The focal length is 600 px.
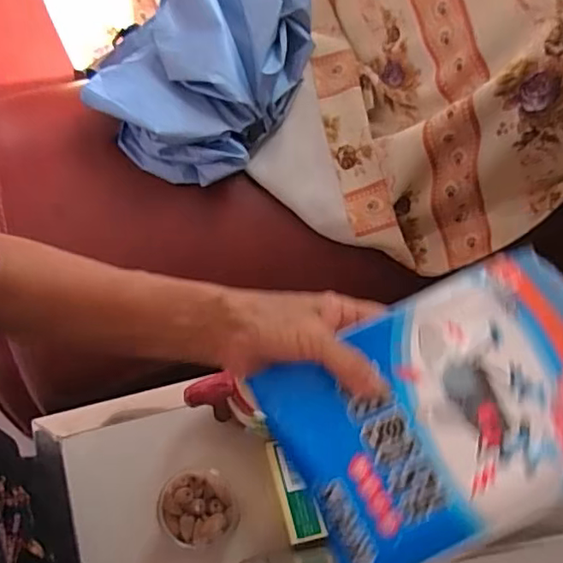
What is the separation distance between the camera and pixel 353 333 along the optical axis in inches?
15.13

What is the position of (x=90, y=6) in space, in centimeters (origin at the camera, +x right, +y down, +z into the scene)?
(-34.0, -47.6, 108.0)

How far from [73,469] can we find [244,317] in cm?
40.5

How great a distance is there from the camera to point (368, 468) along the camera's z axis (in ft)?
1.140

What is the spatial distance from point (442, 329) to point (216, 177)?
436 millimetres

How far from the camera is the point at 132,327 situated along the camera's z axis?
1.244ft

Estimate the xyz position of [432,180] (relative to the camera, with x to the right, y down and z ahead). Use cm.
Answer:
(17.1, -11.1, 71.4)

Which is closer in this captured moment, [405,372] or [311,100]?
[405,372]

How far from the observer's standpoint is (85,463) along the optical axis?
2.145 ft

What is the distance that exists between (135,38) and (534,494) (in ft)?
2.182

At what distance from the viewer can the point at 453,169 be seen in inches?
27.41

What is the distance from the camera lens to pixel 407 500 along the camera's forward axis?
340 millimetres

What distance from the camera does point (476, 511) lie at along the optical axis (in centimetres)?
33.9

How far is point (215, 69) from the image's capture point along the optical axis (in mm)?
701

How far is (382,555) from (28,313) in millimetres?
259

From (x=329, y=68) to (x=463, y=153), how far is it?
22.3 cm

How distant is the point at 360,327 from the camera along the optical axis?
1.271 ft

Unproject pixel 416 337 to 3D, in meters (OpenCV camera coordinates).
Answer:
(0.084, 0.038, 0.385)

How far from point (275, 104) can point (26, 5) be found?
62.8cm
